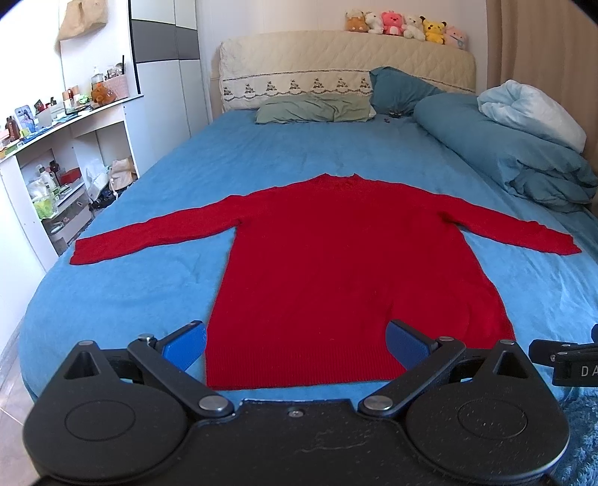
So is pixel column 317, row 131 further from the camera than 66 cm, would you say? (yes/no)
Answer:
Yes.
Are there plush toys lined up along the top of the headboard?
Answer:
Yes, a row of plush toys sits along the top of the headboard.
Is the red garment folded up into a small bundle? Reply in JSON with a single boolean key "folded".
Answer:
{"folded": false}
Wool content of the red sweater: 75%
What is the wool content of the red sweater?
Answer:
The red sweater's wool content is 75%.
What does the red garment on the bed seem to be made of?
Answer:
It seems to be made of knitted fabric.
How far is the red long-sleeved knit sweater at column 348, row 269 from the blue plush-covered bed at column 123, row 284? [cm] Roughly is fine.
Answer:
39
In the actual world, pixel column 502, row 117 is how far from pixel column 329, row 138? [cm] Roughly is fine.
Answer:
69
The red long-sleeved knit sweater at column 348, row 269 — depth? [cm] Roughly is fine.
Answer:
43
